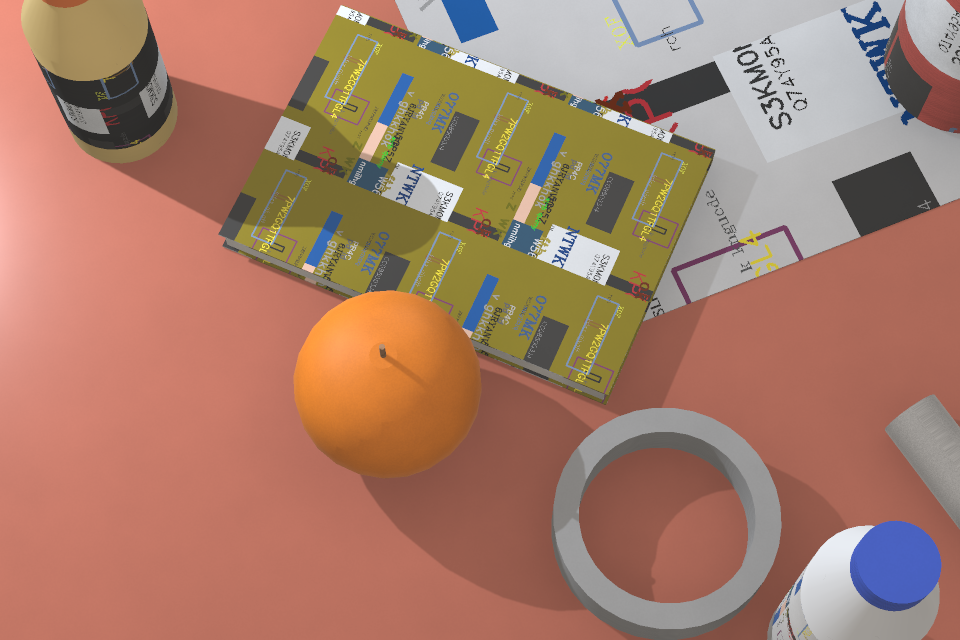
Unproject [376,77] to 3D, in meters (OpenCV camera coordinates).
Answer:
(-0.049, -0.116, 0.867)

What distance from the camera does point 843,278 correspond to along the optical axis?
2.773 feet

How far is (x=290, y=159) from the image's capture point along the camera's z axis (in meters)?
0.851

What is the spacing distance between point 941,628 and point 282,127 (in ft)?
1.234

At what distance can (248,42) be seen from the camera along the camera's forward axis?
891 mm

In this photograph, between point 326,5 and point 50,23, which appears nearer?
point 50,23

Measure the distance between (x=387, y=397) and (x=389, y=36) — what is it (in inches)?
8.28

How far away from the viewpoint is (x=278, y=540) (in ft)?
2.630

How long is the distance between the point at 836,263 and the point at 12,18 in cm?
41.9

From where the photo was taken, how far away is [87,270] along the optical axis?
848mm

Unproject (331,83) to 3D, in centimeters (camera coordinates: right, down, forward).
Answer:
(-7.1, -11.3, 86.6)

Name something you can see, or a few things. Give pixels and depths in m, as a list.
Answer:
- bottle (864, 587): 0.644 m

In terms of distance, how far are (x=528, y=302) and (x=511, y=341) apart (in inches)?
0.81

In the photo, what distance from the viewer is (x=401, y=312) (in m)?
0.765

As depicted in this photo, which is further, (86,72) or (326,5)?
(326,5)

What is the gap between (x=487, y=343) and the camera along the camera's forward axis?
2.684ft

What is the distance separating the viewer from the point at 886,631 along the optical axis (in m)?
0.666

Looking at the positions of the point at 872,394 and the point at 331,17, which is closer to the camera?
the point at 872,394
